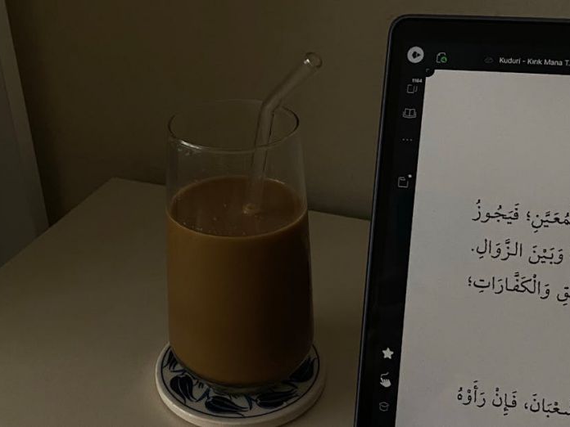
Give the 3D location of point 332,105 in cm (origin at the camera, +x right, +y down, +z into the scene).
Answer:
(5, -11, 86)

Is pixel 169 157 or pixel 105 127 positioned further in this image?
pixel 105 127

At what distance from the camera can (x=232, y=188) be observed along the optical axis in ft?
1.95

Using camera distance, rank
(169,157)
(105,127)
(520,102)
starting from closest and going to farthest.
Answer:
1. (520,102)
2. (169,157)
3. (105,127)

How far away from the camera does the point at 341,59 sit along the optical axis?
0.83 meters

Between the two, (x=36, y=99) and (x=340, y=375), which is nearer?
(x=340, y=375)

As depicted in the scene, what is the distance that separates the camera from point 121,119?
3.13ft

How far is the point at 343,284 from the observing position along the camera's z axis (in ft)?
2.56

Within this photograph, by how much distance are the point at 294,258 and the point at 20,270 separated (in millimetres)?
330

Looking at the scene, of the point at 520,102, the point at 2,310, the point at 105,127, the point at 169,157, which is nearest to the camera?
the point at 520,102

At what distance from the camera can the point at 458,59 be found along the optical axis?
505 millimetres

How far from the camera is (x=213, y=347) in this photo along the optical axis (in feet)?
1.96

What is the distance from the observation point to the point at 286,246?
582 millimetres

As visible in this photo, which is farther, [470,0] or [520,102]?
[470,0]

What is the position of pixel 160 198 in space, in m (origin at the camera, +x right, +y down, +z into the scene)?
(-0.14, -0.02, 0.94)

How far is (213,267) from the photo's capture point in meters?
0.57

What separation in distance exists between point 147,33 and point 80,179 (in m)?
0.22

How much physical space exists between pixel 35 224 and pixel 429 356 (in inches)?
25.1

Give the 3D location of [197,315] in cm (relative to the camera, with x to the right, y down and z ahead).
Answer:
(-6, 7, 60)

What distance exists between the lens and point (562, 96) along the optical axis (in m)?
0.50

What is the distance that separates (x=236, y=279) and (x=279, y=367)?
84mm

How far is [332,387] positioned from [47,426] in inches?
8.4

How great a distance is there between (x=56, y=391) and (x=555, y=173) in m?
0.39
